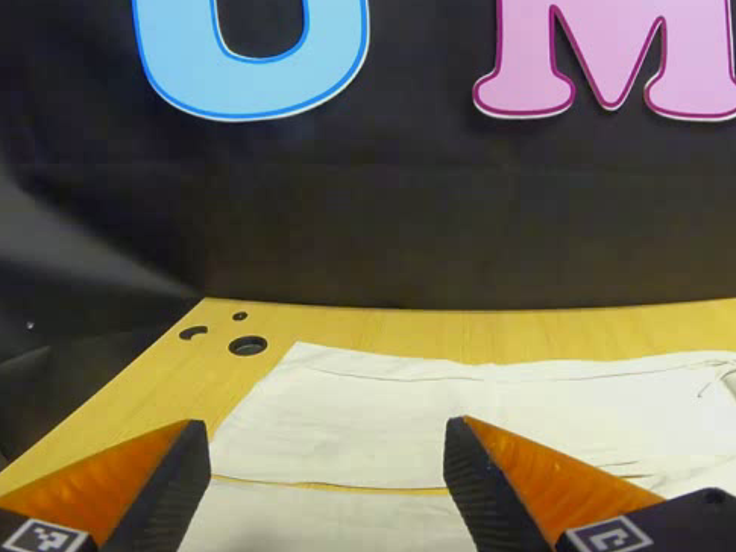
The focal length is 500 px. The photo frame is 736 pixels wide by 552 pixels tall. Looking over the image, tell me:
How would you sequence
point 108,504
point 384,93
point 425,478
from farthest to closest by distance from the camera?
point 384,93 > point 425,478 > point 108,504

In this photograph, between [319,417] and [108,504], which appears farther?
[319,417]

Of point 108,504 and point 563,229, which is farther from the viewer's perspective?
point 563,229

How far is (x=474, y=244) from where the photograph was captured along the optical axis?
0.617 meters

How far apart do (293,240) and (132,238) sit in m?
0.257

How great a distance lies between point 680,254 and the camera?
1.912ft

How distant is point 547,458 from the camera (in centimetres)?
12.5

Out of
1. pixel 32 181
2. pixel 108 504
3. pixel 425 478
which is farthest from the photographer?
pixel 32 181

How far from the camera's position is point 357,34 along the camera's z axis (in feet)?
1.498

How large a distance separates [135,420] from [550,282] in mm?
561

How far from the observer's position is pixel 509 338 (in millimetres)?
628

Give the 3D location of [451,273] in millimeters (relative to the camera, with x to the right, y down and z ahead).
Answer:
(113, -2, 653)

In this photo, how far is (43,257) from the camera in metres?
0.654

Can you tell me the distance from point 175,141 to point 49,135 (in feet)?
0.725

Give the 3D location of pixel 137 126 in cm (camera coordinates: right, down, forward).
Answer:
(-30.2, -21.6, 55.6)

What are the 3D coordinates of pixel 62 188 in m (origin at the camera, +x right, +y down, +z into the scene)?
(-0.465, -0.138, 0.626)

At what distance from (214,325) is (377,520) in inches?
17.04

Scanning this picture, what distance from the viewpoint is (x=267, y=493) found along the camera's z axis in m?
0.396

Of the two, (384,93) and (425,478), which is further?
(384,93)

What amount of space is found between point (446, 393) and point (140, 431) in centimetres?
34.1

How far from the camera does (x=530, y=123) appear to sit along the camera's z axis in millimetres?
500

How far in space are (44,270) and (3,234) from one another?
9.7cm

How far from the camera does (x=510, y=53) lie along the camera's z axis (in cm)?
44.8
